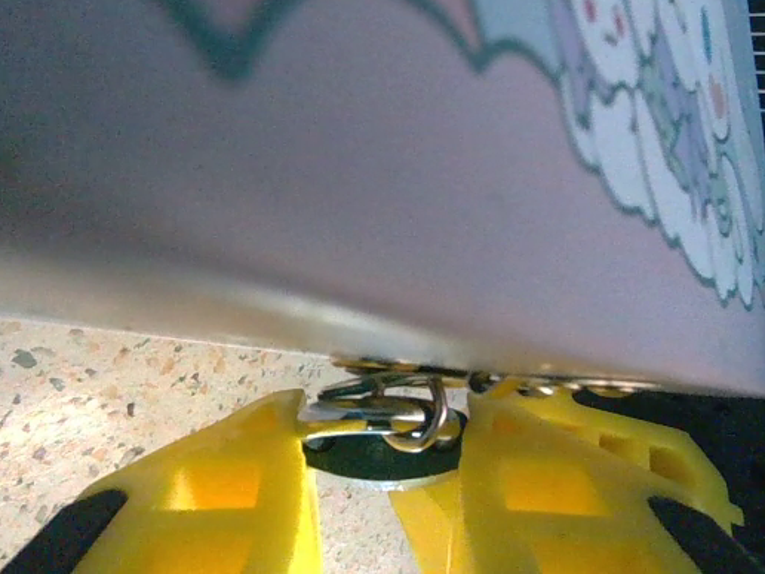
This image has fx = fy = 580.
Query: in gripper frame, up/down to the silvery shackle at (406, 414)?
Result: 0.4 inches up
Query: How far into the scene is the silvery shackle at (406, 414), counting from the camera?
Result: 3.3 inches
